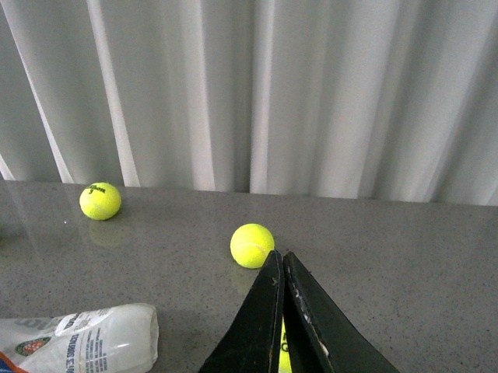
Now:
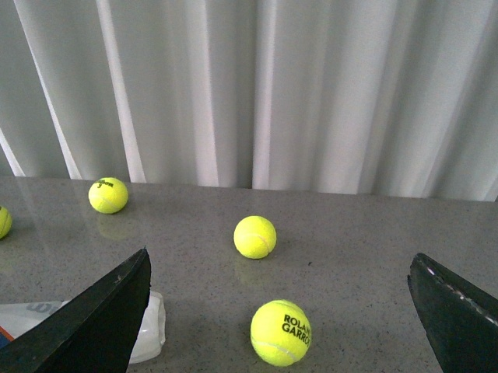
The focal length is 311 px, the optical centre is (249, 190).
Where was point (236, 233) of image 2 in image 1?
[232, 241]
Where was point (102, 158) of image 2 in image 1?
[94, 161]
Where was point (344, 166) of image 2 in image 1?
[344, 170]
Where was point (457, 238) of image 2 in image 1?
[461, 245]
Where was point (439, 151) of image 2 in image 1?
[441, 154]
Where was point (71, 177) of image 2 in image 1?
[63, 181]
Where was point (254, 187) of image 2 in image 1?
[252, 191]
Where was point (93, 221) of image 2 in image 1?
[85, 228]
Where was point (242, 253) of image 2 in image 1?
[239, 262]
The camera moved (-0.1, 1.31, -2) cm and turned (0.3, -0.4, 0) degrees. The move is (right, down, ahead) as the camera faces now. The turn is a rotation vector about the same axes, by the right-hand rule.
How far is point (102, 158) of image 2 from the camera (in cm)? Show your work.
Match in image 1: (94, 161)
Lens distortion: small
Corrected for the turn = (94, 161) rotated by (-0.3, 0.4, 0) degrees = (97, 163)
Disparity in x = 97 - 102 = -5 px, too small to triangulate
Depth ≈ 72.4 cm
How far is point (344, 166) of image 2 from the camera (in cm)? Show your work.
Match in image 1: (344, 170)
Lens distortion: small
Corrected for the turn = (344, 170) rotated by (-0.3, 0.4, 0) degrees = (346, 172)
Disparity in y = 172 - 166 = 6 px, too small to triangulate
Depth ≈ 67.1 cm
